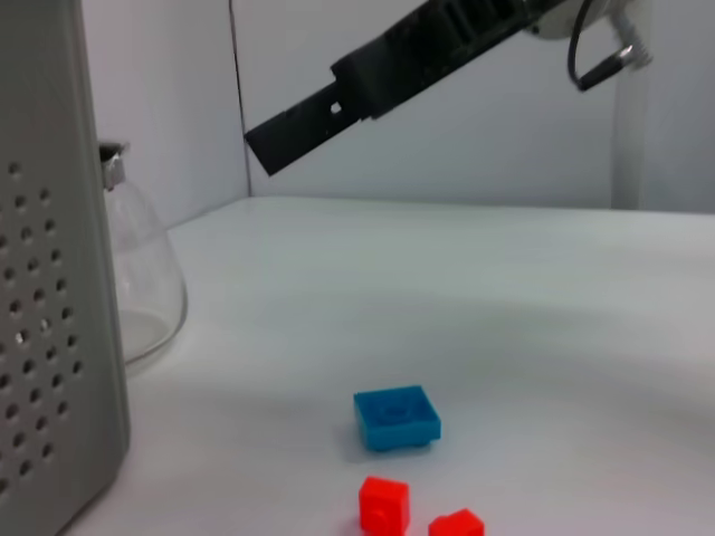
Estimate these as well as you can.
Depth reading at the spot at (579, 232)? Reply in plain English. -> It's about 0.580 metres away.
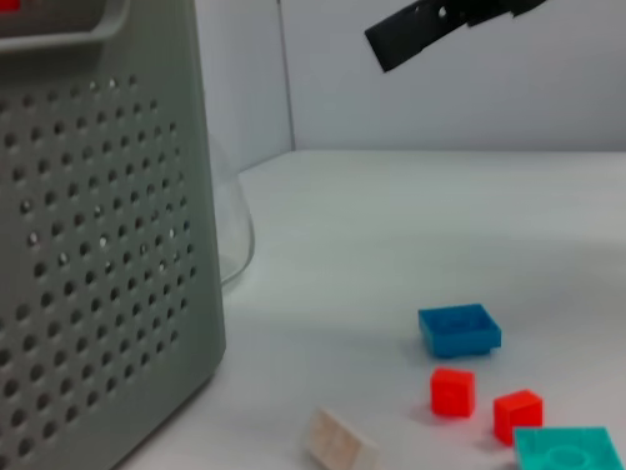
Depth reading at the spot at (476, 188)? Reply in plain English. -> It's about 0.648 metres away.
